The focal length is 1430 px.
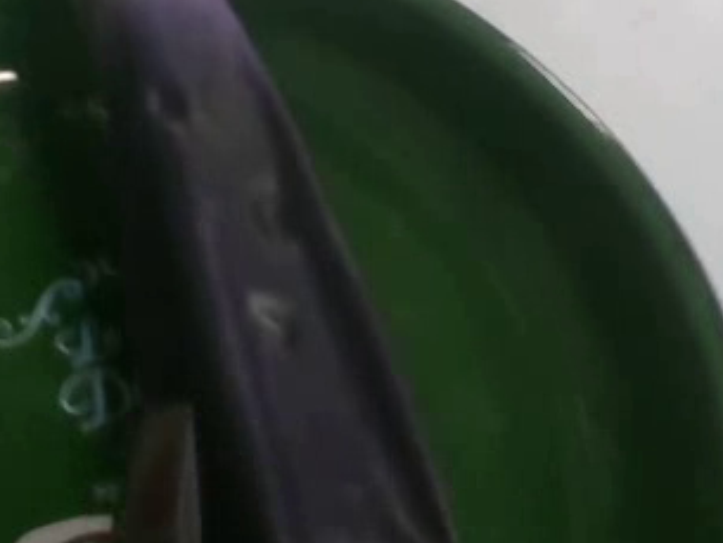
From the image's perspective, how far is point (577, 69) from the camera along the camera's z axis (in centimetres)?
37.1

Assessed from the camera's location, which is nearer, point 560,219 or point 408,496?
point 408,496

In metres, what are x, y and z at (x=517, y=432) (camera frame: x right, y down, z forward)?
(0.031, 0.032, 0.291)

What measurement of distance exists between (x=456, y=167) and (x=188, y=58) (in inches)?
2.91

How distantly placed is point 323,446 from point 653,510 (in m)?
0.072

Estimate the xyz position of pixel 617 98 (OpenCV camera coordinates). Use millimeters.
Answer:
(65, -44, 369)

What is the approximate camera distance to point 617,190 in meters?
0.304

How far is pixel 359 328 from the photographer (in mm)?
251

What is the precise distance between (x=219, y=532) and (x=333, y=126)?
11.6cm

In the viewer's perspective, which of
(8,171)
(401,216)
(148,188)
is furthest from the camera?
(401,216)

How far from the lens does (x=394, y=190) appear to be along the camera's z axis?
0.316m

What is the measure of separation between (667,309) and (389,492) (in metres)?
0.086

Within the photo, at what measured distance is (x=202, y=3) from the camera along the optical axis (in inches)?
10.90

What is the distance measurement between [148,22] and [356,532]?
108 mm

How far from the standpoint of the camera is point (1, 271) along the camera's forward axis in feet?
0.904

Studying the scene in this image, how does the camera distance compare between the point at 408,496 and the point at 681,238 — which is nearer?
the point at 408,496

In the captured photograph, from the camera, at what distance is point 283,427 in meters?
0.234

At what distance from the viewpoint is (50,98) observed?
30.1 centimetres

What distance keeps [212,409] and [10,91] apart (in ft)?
0.325

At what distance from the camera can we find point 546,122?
0.312 m

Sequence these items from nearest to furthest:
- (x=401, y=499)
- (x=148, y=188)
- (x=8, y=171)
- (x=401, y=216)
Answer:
(x=401, y=499), (x=148, y=188), (x=8, y=171), (x=401, y=216)

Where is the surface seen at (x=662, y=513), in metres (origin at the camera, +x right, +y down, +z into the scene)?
(0.054, 0.044, 0.271)

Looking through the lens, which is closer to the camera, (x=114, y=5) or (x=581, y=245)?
(x=114, y=5)
